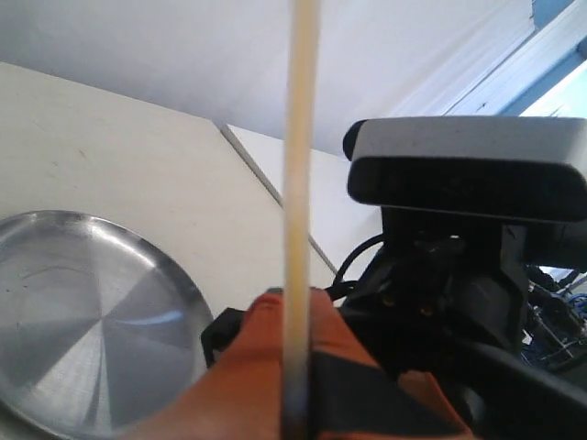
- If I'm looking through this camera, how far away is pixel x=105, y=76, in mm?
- around 870 millimeters
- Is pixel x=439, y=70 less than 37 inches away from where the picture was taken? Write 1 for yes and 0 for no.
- 0
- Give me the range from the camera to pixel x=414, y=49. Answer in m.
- around 1.457 meters
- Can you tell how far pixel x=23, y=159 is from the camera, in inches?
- around 20.4 inches
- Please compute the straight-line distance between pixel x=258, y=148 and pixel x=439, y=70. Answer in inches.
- around 37.3 inches
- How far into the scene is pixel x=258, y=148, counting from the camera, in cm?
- around 107.2 centimeters
